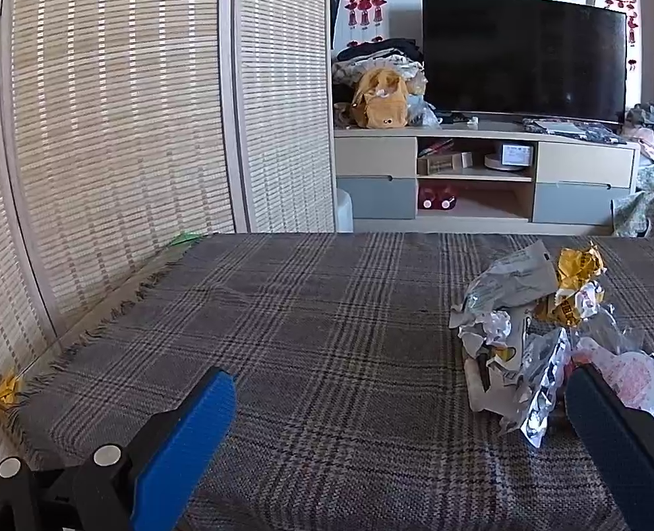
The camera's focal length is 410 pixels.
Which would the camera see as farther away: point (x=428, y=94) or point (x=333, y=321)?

point (x=428, y=94)

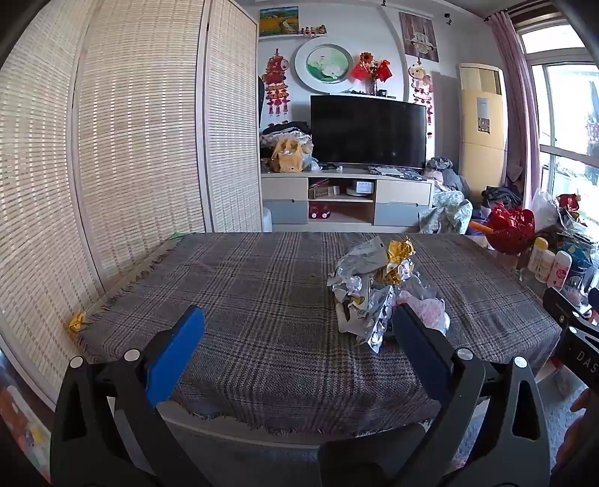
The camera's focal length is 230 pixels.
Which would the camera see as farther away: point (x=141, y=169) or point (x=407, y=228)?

point (x=407, y=228)

